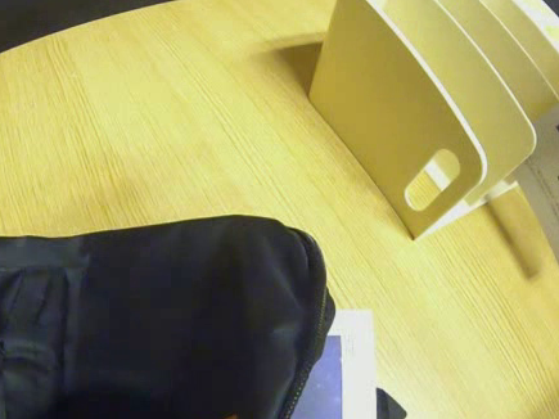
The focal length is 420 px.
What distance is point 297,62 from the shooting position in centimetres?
48.7

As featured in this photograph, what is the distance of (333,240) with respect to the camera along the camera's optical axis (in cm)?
36.8

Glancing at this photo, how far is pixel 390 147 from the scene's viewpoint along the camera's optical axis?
0.36m

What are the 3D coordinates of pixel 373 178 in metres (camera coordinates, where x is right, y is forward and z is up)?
(0.095, 0.409, 0.038)

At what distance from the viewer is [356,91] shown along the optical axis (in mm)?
373

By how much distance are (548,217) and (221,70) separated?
395 mm

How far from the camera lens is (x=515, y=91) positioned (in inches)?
14.27

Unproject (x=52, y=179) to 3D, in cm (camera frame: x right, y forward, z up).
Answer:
(-21.6, 35.2, 4.0)

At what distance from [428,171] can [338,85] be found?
13.7 centimetres

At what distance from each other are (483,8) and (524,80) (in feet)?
0.32

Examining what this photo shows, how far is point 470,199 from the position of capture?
0.40 meters

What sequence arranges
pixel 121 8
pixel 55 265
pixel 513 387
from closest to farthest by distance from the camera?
pixel 55 265 < pixel 513 387 < pixel 121 8

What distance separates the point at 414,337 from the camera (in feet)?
1.10

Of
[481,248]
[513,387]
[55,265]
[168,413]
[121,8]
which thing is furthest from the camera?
[121,8]

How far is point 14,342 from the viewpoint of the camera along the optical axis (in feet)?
0.76

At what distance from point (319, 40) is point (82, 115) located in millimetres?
324

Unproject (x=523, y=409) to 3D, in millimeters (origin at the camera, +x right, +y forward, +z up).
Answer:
(255, 316, -214)

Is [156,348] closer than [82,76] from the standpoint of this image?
Yes

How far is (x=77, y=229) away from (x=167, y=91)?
0.660 feet

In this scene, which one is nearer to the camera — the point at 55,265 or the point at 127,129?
the point at 55,265

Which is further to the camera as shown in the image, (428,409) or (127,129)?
(127,129)

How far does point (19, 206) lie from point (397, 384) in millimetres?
390

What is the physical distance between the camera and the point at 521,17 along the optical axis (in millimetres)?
399
